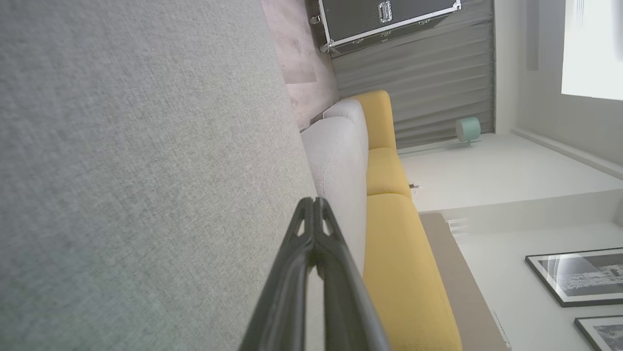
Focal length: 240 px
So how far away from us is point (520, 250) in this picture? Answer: That's 65.5 in.
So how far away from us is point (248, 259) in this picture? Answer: That's 7.6 in.
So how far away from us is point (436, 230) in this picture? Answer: That's 67.2 in.
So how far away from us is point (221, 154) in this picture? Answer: That's 7.2 in.
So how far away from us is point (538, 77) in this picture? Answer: That's 102.7 in.
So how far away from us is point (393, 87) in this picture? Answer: That's 131.0 in.
